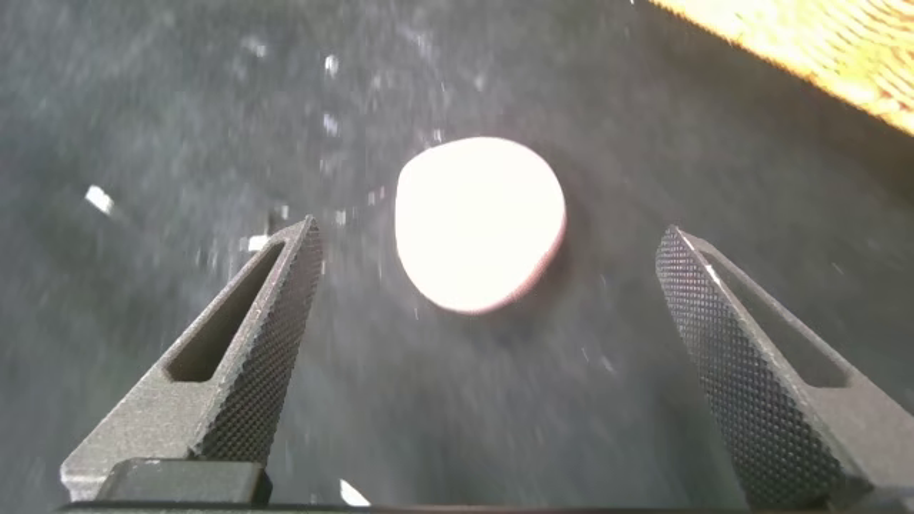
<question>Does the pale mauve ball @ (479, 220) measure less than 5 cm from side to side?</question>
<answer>no</answer>
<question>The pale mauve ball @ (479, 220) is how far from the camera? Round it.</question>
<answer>0.17 m</answer>
